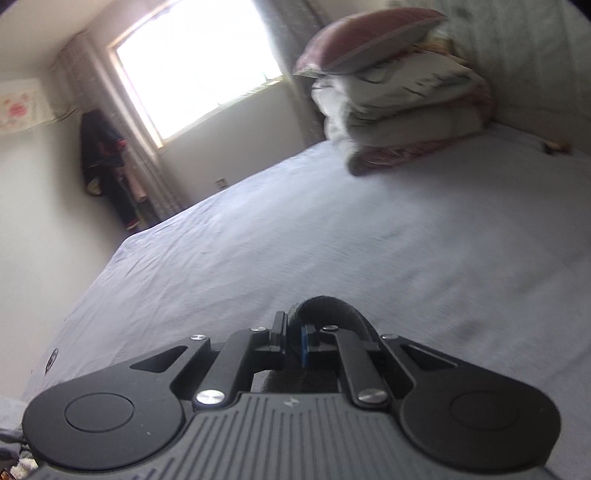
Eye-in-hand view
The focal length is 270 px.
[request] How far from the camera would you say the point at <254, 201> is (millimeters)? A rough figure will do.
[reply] 1051
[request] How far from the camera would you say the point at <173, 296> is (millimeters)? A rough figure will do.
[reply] 682
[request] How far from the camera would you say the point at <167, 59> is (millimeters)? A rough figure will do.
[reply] 1957
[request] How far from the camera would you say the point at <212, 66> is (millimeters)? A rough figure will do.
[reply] 2062
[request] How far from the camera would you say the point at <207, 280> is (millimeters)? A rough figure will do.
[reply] 668
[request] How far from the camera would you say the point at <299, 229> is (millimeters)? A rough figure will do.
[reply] 670
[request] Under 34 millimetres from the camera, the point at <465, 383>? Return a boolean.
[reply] False
